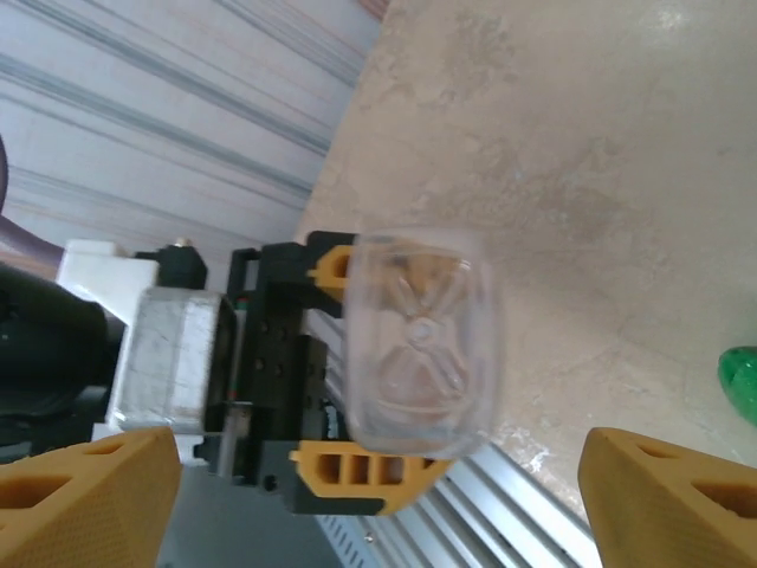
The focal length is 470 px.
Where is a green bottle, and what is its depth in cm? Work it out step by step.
Pixel: (737, 366)
Edge pixels: (737, 347), (737, 410)
Size in the image = 410 − 347 = 63 px
Physical size ≈ 3.4 cm
Depth = focal length × physical size / size in the image = 470 × 3.4 / 63 = 25.4 cm
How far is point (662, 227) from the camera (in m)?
0.320
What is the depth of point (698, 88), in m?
0.321
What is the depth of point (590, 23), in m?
0.396
